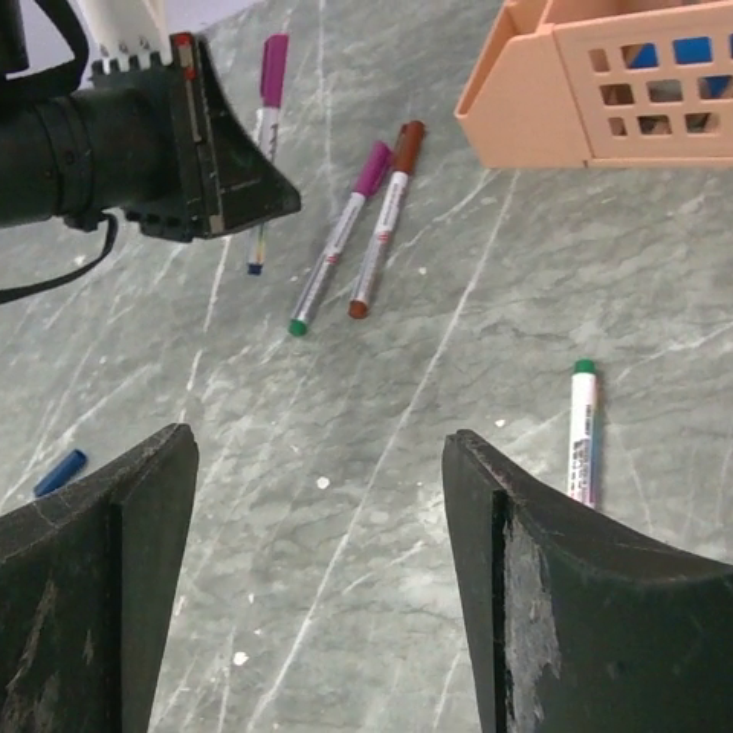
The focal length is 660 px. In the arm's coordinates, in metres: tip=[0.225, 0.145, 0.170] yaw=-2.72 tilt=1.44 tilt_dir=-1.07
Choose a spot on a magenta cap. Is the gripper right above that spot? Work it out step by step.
Magenta cap: pixel (371, 179)
Spot straight below the gripper: (536, 592)
Gap right in the picture ~ -0.064 m
Gap up in the picture ~ 0.260 m
Picture right, in the arm's axes = (cos(yaw), sin(yaw)) = (cos(-2.72), sin(-2.72)) = (-0.912, -0.409)
Picture up, in the arm's axes = (-sin(yaw), cos(yaw)) = (0.409, -0.912)
Move = gap right * picture right + gap up * picture up = -0.064 * (-0.912, -0.409) + 0.260 * (0.409, -0.912) = (0.165, -0.211) m
Goal = tip + move = (0.225, 0.145) + (0.165, -0.211) = (0.390, -0.066) m
Length of the move = sqrt(0.165**2 + (-0.211)**2) = 0.268 m
Lined up (within 0.02 m)? 0.268 >= 0.02, so no
